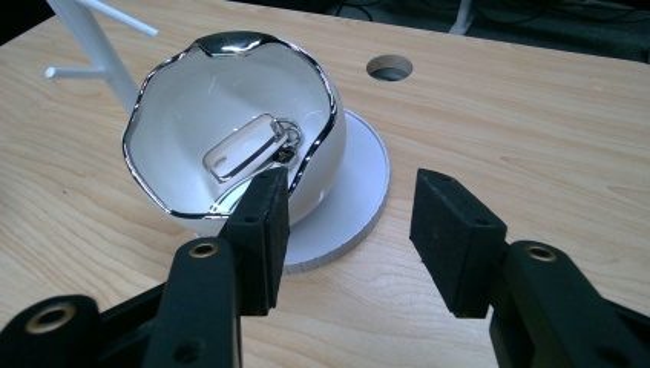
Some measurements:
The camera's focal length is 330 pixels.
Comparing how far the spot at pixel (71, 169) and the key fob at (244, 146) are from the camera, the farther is the spot at pixel (71, 169).
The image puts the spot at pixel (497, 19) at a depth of one thousand four hundred seventy-seven millimetres.
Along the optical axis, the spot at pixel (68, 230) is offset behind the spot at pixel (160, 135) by forty-five millimetres.
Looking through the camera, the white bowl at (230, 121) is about two hundred sixty-four millimetres away.
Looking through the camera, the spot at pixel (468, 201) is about eighty-two millimetres away.
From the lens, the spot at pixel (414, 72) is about three hundred forty-nine millimetres away.
